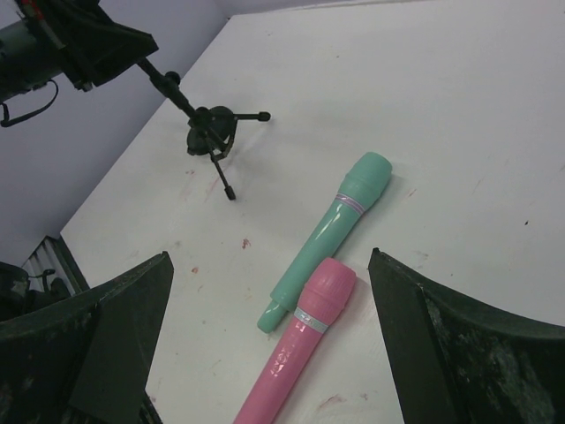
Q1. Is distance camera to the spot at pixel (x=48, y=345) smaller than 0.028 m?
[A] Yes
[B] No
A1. B

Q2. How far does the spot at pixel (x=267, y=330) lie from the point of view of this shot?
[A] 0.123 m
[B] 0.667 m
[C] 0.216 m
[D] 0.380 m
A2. D

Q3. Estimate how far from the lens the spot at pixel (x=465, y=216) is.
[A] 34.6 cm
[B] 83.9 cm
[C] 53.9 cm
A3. A

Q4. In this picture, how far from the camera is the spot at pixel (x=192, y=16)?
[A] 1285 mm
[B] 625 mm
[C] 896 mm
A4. C

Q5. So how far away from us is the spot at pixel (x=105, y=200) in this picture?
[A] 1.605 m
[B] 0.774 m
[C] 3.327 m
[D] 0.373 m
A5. B

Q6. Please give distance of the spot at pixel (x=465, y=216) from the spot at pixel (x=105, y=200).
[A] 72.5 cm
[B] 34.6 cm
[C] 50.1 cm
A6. A

